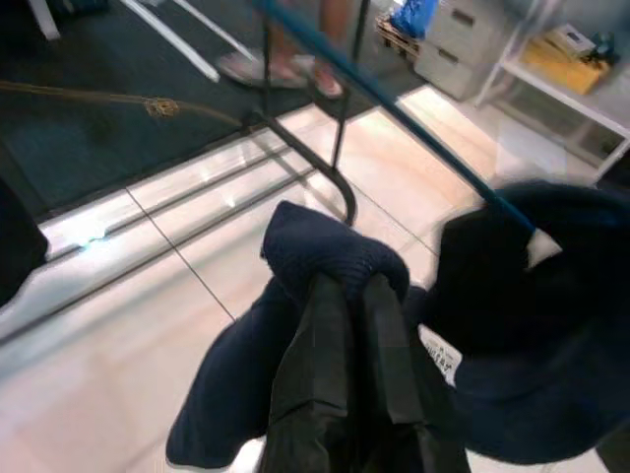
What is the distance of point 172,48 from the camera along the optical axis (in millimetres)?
1446

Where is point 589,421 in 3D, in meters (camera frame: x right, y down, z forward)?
(0.095, 0.066, 0.140)

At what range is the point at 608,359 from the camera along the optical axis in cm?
14.8

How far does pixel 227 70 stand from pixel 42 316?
98.1 centimetres

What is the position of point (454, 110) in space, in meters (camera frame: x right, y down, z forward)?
(0.533, -0.488, 1.577)

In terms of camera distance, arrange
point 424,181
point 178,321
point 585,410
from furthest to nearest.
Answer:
point 424,181 → point 178,321 → point 585,410

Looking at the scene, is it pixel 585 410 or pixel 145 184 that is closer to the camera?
pixel 585 410

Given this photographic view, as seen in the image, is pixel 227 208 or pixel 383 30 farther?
pixel 383 30

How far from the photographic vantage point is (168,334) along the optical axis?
82.5cm

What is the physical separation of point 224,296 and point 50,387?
1.181ft

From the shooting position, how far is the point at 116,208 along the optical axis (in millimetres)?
991

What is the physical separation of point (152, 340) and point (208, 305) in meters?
0.131

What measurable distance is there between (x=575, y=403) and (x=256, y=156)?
3.648 feet

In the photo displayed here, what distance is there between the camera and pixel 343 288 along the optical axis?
0.087 metres

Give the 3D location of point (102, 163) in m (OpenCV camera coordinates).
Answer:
(-0.581, -0.190, 1.061)

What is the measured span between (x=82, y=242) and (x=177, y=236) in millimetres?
211

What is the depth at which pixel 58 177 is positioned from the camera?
1.010 metres

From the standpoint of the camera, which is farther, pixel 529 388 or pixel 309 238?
pixel 529 388

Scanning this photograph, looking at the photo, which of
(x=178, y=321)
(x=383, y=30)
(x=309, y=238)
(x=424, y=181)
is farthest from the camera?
(x=383, y=30)

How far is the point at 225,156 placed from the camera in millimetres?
1156

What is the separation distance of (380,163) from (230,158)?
0.468 m

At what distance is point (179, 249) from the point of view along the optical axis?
0.951 m

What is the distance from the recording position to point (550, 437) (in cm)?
14.5
